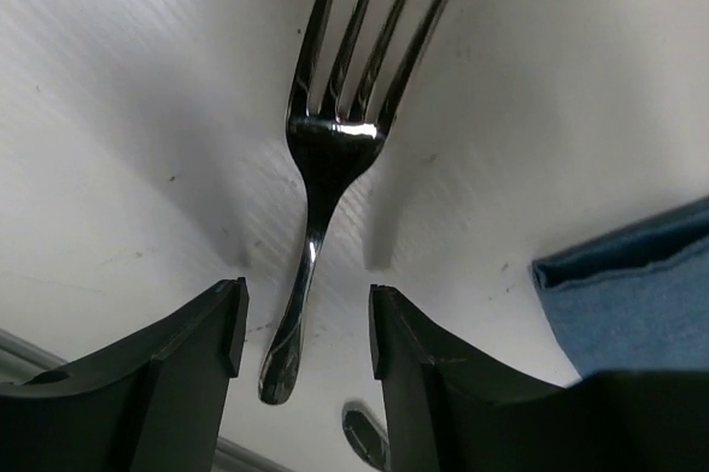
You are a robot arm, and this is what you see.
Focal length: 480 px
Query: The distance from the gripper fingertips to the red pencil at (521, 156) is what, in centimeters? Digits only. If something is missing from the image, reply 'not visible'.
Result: not visible
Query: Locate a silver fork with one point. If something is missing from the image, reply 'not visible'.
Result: (329, 152)
